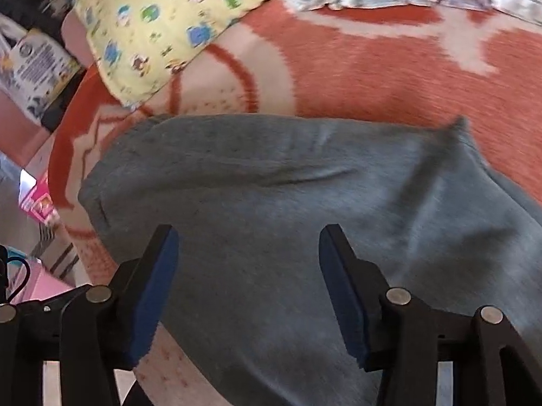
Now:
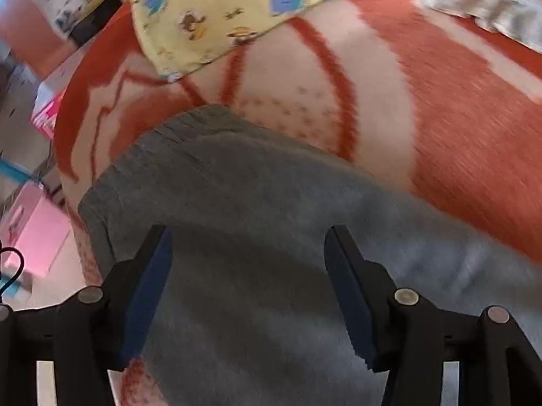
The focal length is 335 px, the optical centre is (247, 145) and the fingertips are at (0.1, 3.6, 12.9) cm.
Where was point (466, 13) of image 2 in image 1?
[322, 4]
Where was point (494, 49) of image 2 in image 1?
[342, 19]
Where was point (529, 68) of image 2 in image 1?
[368, 20]
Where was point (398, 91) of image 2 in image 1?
[279, 68]
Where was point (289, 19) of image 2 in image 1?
[205, 47]
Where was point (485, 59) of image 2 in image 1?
[336, 27]
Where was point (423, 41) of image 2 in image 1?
[294, 33]
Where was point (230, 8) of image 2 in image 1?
[163, 47]
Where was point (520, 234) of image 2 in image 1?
[374, 116]
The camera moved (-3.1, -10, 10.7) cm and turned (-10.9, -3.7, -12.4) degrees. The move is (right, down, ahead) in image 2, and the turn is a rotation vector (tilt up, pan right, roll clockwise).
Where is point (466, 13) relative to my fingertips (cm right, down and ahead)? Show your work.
In image 1: (322, 4)
Lens distortion: too large to triangulate
Estimated depth ≈ 22.7 cm
Right of the camera ≈ 18.9 cm
Down from the camera ≈ -11.4 cm
Offset = (right, down, depth) - fingertips = (18.9, -11.4, 22.7) - (0.1, 3.6, 12.9) = (18.8, -15.0, 9.8) cm
Between the fingers? no
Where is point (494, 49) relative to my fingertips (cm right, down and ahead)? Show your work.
In image 1: (342, 19)
Lens distortion: too large to triangulate
Estimated depth ≈ 20.2 cm
Right of the camera ≈ 19.4 cm
Down from the camera ≈ -7.5 cm
Offset = (right, down, depth) - fingertips = (19.4, -7.5, 20.2) - (0.1, 3.6, 12.9) = (19.3, -11.1, 7.3) cm
Between the fingers? no
